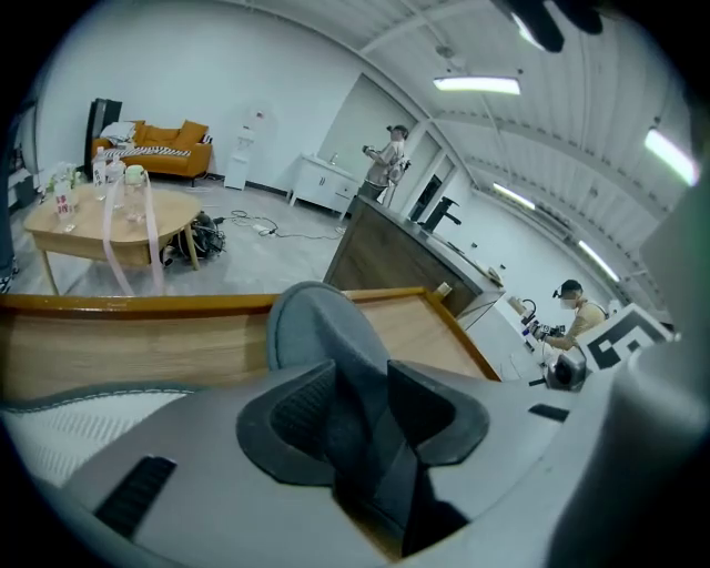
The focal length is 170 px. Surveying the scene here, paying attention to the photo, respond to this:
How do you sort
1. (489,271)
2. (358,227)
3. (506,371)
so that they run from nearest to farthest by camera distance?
1. (358,227)
2. (489,271)
3. (506,371)

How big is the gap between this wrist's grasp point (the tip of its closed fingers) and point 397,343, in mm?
99

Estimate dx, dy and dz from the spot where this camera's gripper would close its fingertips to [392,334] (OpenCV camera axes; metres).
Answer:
(0.033, 0.013, 0.095)

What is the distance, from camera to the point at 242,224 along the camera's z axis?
4.416ft

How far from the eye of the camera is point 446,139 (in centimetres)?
280.3

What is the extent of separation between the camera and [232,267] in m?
0.95

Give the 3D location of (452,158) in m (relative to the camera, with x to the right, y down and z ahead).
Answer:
(2.286, -3.081, 3.316)

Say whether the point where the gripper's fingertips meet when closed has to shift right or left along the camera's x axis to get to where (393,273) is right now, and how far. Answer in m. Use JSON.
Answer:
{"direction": "right", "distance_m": 0.080}

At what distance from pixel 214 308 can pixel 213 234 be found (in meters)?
1.14

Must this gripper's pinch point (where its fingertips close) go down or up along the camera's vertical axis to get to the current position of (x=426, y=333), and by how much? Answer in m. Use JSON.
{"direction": "down", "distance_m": 0.025}

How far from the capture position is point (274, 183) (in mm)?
2327

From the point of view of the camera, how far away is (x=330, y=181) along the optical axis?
233.1 cm

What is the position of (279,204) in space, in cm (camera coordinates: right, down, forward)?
(-113.0, -108.3, 210.5)

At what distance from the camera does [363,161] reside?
9.022 ft

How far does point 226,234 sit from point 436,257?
59.79 inches

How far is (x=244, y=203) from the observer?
167.7 cm

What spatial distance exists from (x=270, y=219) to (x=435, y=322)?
76.83 inches

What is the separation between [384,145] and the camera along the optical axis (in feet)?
8.79

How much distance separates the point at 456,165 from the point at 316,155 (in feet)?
11.66

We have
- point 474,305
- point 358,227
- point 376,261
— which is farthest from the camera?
point 358,227

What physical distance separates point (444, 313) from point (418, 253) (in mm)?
154

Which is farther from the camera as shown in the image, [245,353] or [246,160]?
[246,160]

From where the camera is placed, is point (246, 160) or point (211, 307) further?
point (246, 160)

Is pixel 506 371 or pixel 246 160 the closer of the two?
pixel 506 371

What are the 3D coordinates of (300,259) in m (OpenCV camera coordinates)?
(-0.515, -0.199, 1.401)

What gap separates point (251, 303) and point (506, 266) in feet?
18.30

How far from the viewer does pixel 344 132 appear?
2.23 meters
